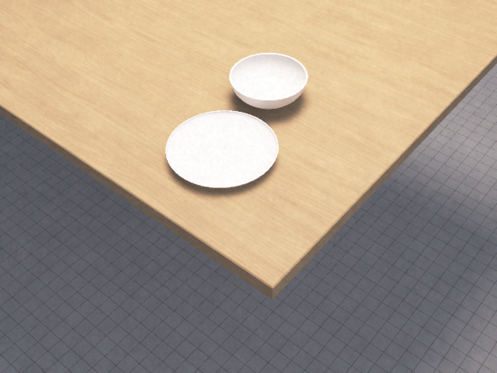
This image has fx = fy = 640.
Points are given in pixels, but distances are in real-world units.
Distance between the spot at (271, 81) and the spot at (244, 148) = 19 cm
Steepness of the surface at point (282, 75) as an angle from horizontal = 42 deg
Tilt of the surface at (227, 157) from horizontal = 0 deg
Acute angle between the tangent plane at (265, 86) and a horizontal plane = 1 deg
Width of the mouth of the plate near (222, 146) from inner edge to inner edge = 18 cm
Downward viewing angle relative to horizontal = 46 deg
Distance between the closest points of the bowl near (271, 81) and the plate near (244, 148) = 2 cm
